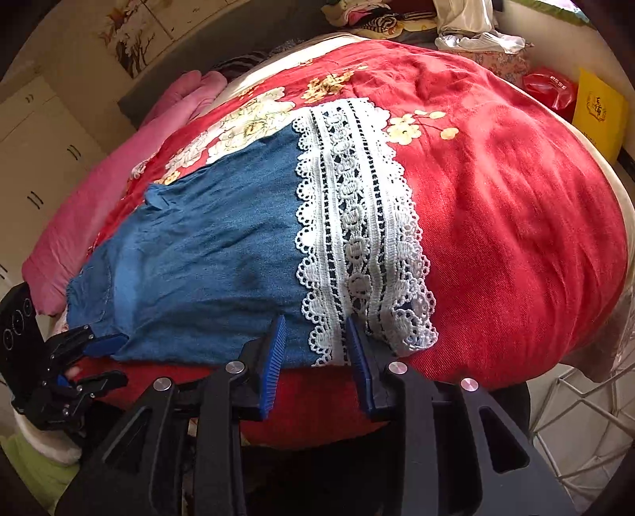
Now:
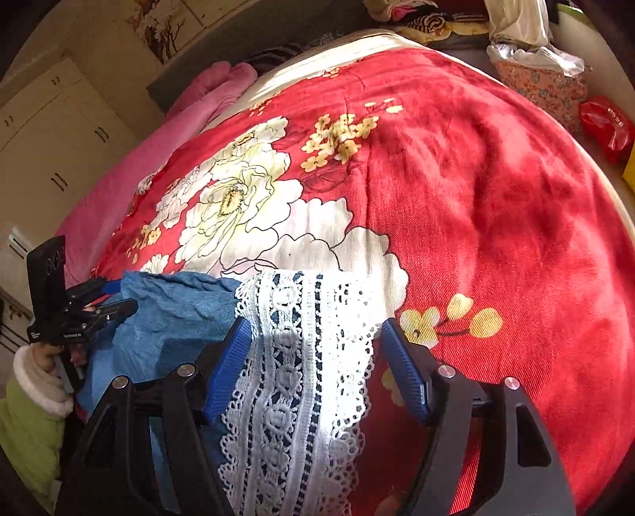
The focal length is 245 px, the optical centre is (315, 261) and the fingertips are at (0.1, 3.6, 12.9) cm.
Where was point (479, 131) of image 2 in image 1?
[415, 65]
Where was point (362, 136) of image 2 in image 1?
[345, 80]
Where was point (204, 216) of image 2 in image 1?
[228, 144]
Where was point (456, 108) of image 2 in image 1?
[401, 60]
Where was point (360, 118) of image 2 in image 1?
[341, 74]
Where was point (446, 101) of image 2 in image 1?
[395, 58]
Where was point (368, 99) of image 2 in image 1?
[343, 67]
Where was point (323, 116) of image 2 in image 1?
[313, 79]
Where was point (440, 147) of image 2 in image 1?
[393, 74]
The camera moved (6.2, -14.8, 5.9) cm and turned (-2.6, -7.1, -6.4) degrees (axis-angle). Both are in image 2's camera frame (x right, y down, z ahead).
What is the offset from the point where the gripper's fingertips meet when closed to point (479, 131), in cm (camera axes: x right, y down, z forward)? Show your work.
Match in image 1: (415, 65)
Lens distortion: too large to triangulate
Estimated depth ≈ 12.9 cm
Right of the camera ≈ 11.9 cm
Down from the camera ≈ -9.5 cm
From the fingertips = (right, down, depth) − fingertips = (11.9, -9.5, 12.9) − (0.1, 3.6, 12.9) = (11.8, -13.1, 0.0) cm
Between the fingers? no
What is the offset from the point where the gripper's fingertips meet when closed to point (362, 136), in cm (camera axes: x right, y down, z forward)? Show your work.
Match in image 1: (345, 80)
Lens distortion: too large to triangulate
Estimated depth ≈ 19.5 cm
Right of the camera ≈ 4.2 cm
Down from the camera ≈ -11.1 cm
From the fingertips = (right, down, depth) − fingertips = (4.2, -11.1, 19.5) − (0.1, 3.6, 12.9) = (4.1, -14.7, 6.6) cm
Between the fingers? no
